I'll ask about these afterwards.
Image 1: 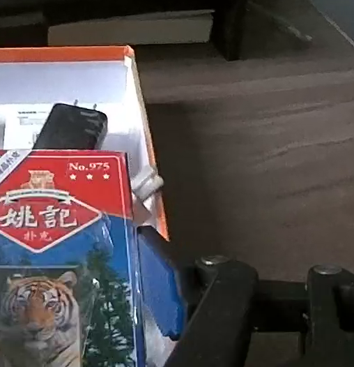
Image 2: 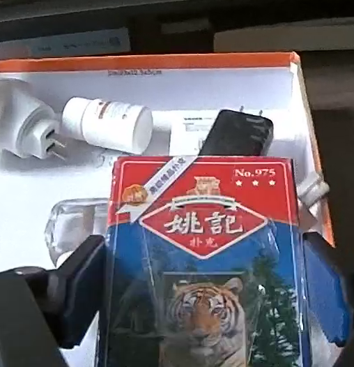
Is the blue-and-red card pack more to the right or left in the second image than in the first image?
Right
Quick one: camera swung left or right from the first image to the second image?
Left
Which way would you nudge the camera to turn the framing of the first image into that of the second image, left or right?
Left
